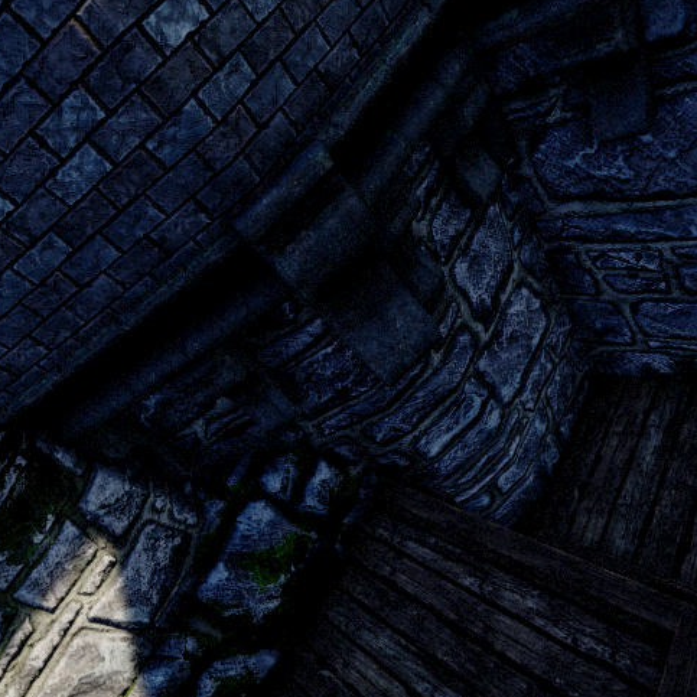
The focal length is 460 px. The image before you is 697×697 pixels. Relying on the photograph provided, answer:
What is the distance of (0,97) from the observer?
1717mm

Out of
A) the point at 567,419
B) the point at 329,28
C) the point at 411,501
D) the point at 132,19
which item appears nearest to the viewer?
the point at 132,19

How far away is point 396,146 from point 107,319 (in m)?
1.70

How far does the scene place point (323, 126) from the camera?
2105 millimetres

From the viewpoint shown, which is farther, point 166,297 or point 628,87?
point 628,87

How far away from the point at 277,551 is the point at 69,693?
1463 mm

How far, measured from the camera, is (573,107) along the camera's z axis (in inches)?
127

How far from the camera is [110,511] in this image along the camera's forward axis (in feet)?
9.83

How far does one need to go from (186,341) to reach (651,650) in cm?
289

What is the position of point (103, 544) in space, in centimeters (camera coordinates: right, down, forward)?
(-154, 125, 291)

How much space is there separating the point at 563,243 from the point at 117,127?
3.71 meters

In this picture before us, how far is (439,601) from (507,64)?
12.0 feet

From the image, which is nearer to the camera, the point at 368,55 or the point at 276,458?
the point at 368,55

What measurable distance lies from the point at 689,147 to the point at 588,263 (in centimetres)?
134

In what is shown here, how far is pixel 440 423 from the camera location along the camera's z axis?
12.7ft

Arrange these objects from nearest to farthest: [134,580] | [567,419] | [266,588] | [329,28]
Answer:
[329,28]
[134,580]
[266,588]
[567,419]

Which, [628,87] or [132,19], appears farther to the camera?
[628,87]

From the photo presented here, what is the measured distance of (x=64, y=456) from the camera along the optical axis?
288cm

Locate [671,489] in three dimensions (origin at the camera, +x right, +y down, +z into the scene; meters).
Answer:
(3.18, 1.40, 4.26)

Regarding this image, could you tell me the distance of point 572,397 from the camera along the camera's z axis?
17.1 ft

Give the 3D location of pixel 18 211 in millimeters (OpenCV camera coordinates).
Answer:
(-1296, -528, 1951)

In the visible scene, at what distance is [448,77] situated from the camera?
9.00 feet

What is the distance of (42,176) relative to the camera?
1.88m
